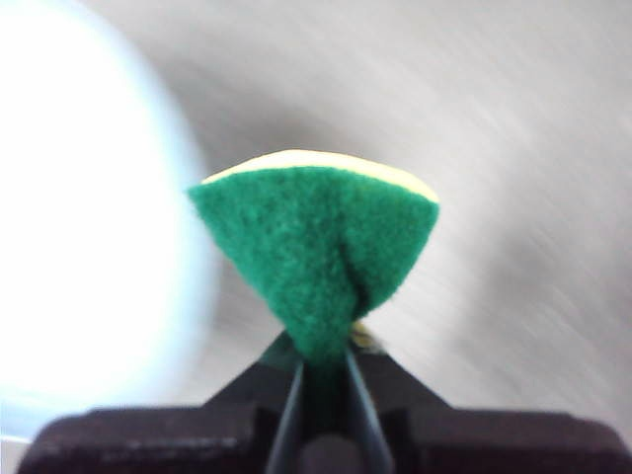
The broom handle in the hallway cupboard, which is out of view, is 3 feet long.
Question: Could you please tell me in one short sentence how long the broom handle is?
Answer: The broom handle is 3 feet long.

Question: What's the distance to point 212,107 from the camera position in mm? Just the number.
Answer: 344

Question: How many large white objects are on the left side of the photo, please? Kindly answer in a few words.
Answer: One white object

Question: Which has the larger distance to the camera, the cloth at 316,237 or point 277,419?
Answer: cloth at 316,237

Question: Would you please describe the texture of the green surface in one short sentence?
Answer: The green surface looks rough and fuzzy, a bit like felt.

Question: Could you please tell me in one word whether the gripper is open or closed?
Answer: Closed

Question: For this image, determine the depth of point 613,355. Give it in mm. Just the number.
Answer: 248

